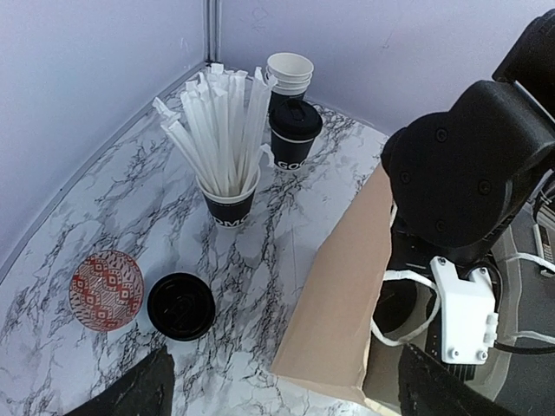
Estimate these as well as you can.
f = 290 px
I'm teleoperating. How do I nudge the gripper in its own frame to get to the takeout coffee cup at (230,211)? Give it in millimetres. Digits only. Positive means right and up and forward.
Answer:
-77, -82, 314
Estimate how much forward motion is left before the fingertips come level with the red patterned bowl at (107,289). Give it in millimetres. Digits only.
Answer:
233
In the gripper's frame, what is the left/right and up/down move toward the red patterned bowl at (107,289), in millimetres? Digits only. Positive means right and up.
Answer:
-268, -175
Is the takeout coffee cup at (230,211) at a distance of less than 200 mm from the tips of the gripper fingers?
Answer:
Nope.
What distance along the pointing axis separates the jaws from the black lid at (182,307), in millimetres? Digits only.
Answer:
218
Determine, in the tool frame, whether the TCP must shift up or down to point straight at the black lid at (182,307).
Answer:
down
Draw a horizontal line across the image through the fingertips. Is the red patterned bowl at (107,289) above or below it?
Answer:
Above.
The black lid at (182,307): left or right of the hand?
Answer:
left
